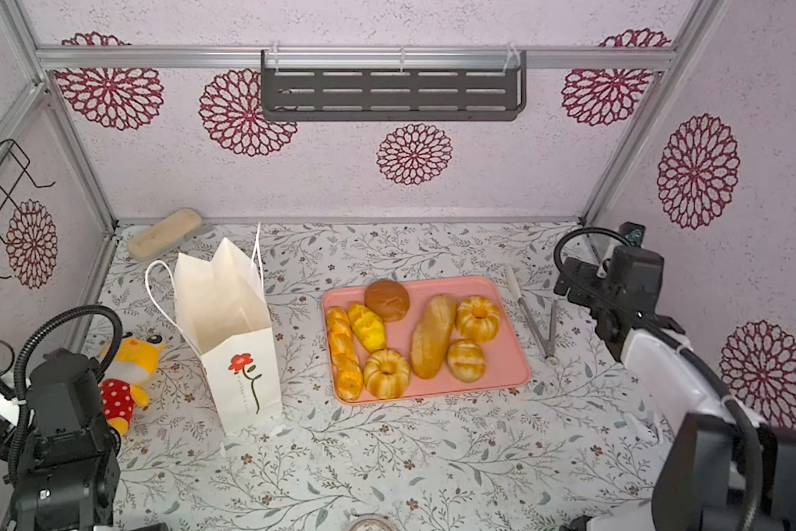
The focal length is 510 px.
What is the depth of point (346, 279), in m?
1.133
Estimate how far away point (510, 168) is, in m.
1.176
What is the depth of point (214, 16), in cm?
90.5
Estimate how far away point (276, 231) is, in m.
1.223
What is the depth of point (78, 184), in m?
1.148
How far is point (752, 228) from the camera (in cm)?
82.0
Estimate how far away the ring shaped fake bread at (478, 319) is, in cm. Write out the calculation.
Real size ~ 9.8 cm
Edge pixels: (460, 301), (496, 337)
Size in pixels = sqrt((496 - 460)**2 + (337 - 301)**2) = 51 px
Distance = focal length * real size / size in pixels = 510 * 9.8 / 51 = 98.0 cm
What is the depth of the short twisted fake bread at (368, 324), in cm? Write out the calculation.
Real size ~ 10.3 cm
Edge pixels: (353, 302), (382, 345)
Size in pixels = sqrt((382 - 353)**2 + (345 - 302)**2) = 52 px
Distance = focal length * real size / size in pixels = 510 * 10.3 / 52 = 101.0 cm
